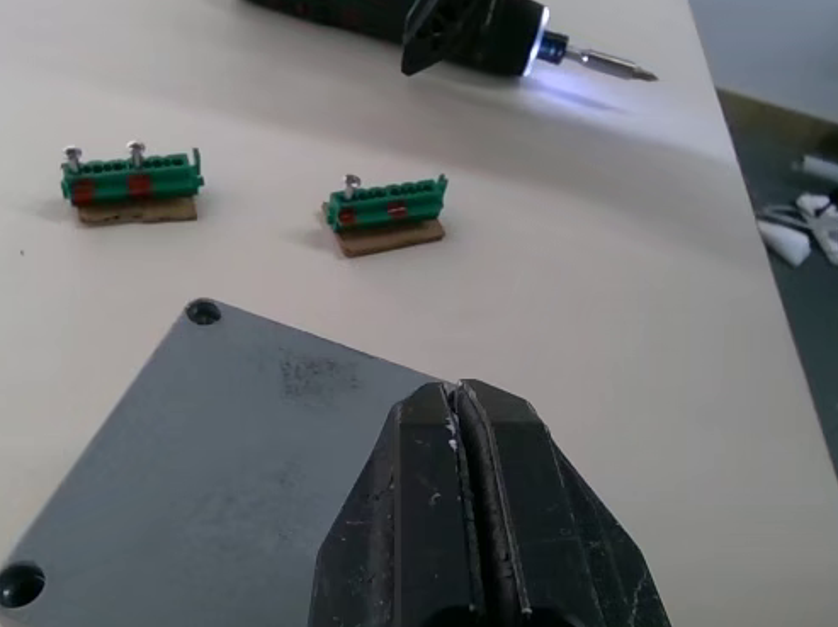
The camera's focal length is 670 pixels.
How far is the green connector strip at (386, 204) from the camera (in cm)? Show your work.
True span: about 4.3 cm
Edges: (327, 213), (443, 196)
Span in the image = sqrt((443 - 327)^2 + (213 - 196)^2) = 117 px
Distance from the camera = focal length * true span / span in the image = 670 * 4.3 / 117 = 24.6 cm
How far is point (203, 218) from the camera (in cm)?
23.9
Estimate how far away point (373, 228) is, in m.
0.244
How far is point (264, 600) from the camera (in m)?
0.106
